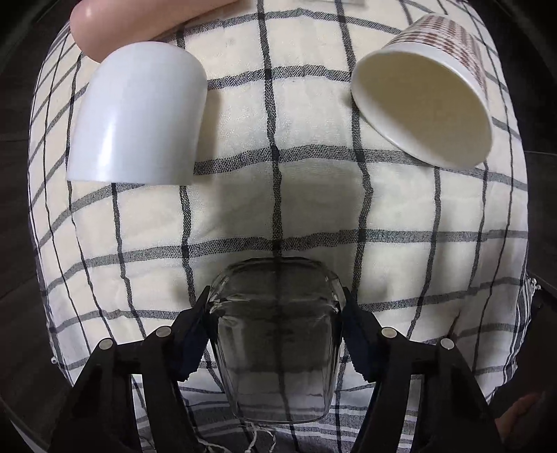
Let me know the depth of point <175, 160>.
~7.4 centimeters

What's the camera depth reading for the white cup at <139, 118>?
~5.6 centimeters

Please tell me the depth of the checked cloth at <278, 195> as seen from the camera.
~11.6 centimeters

How far away from the viewer does point <345, 225> sit?
~12.0 centimeters

Determine whether point <381, 92> or point <442, 188> is closer to the camera.
point <381, 92>

Which is at less depth: point <305, 174> or point <123, 321>?
point <305, 174>

Less than 9.9 centimeters from the camera: is that where point <412, 275> is?
no

What's the as-the-crow-flies distance from the checked cloth at <278, 195> to the white cup at <139, 118>?
~8.0 centimeters

